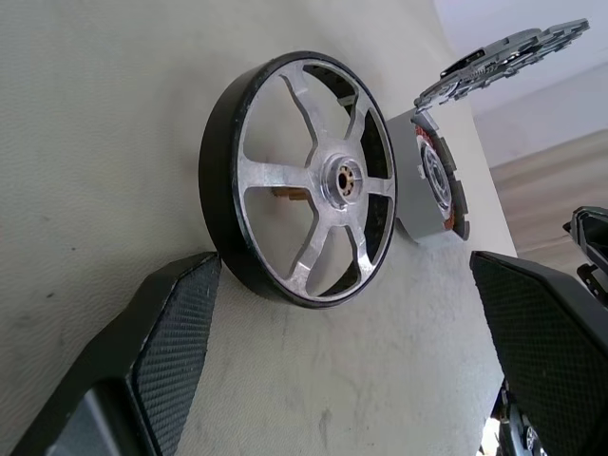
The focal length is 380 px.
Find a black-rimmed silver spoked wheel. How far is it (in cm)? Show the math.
Pixel: (347, 180)
Edge pixels: (297, 52), (297, 304)
Size in pixels = 304 - 52 = 252 px
Actual size ≈ 7.5 cm
Depth = focal length * actual size / size in pixels = 380 * 7.5 / 252 = 11.3 cm
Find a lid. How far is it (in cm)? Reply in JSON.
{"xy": [501, 59], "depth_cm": 20.2}
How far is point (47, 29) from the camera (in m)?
0.091
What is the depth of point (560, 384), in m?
0.065
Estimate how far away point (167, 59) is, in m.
0.118
